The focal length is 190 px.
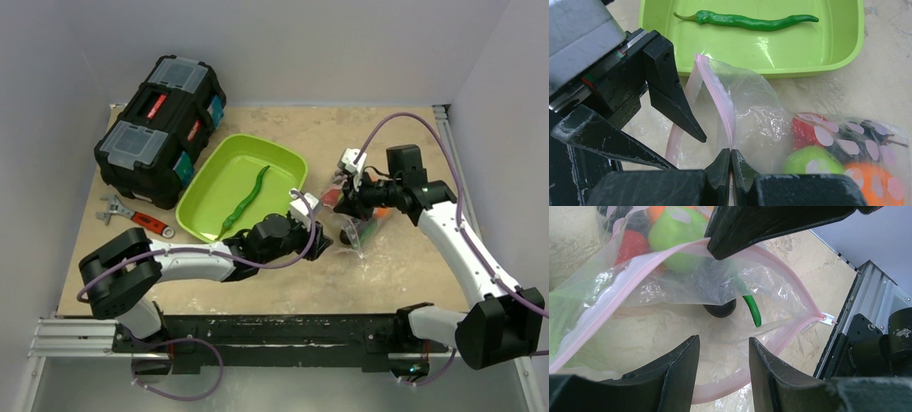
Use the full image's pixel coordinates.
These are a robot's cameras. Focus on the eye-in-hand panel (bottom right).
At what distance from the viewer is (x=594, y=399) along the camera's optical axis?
40mm

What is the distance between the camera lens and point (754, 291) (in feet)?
0.574

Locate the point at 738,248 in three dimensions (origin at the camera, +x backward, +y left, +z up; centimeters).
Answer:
(-10.5, -0.3, 3.5)

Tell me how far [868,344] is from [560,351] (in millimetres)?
374

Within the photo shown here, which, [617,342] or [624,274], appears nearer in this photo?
[624,274]

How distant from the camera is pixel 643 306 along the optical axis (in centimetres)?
25.8

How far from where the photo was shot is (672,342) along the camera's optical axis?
9.93 inches

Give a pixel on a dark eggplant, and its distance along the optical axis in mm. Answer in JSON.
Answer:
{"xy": [720, 310], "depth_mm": 245}

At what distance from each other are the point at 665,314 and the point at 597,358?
9.5 cm

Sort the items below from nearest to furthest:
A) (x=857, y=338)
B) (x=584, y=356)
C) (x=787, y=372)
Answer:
(x=787, y=372), (x=584, y=356), (x=857, y=338)

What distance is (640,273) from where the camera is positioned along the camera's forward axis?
8.7cm

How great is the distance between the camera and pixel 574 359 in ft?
0.687

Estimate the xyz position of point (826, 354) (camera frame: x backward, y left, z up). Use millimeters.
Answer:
(-330, -168, -81)

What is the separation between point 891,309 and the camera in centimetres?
44.4

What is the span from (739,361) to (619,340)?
16.4cm

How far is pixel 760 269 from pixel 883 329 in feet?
1.307

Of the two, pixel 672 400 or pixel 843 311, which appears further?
pixel 843 311

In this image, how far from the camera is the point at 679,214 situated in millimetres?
200
